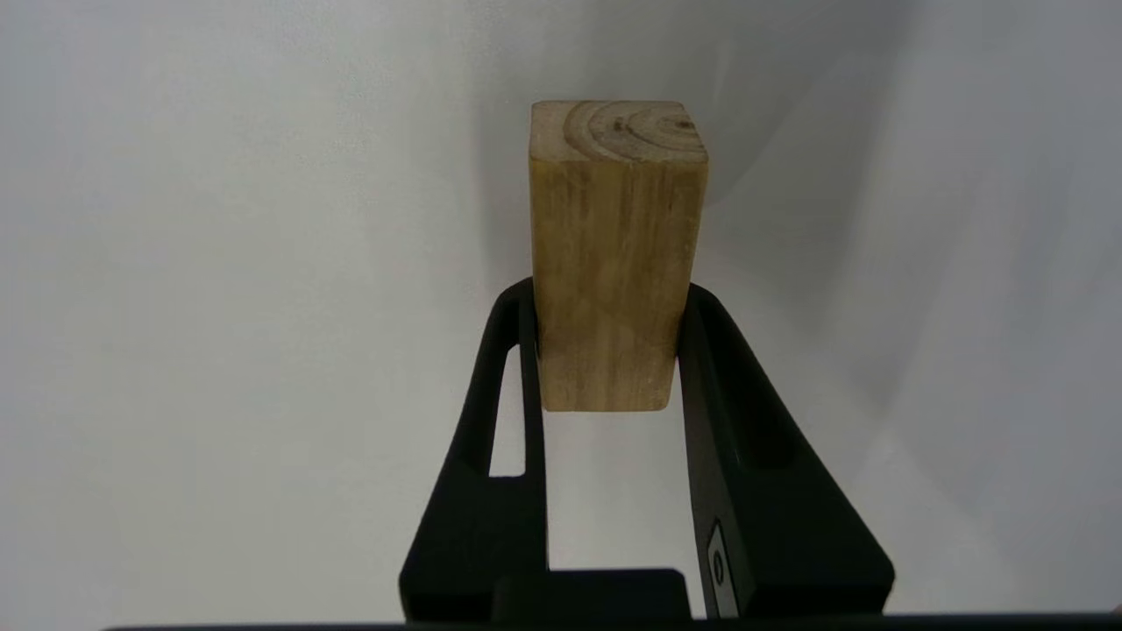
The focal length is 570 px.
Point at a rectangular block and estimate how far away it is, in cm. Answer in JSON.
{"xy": [617, 152], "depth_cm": 9.3}
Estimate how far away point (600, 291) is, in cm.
10.6
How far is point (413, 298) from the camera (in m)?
0.151
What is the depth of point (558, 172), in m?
0.092
